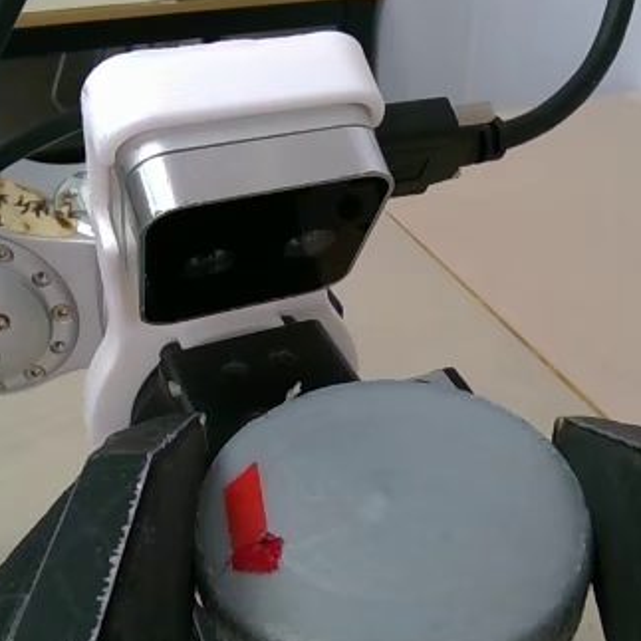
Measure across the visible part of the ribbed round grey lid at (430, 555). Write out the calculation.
True size ≈ 4.2 cm
Endpoints: (199, 542), (587, 564)
Size in pixels = √((587 − 199)² + (564 − 542)²) = 389 px
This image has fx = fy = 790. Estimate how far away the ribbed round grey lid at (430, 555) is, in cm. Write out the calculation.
Depth = focal length × true size / size in pixels = 790 × 4.2 / 389 = 8.5 cm
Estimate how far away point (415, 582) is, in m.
0.08
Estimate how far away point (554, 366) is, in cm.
46.7
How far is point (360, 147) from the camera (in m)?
0.13
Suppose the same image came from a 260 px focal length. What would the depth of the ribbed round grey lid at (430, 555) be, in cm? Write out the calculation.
Depth = focal length × true size / size in pixels = 260 × 4.2 / 389 = 2.8 cm
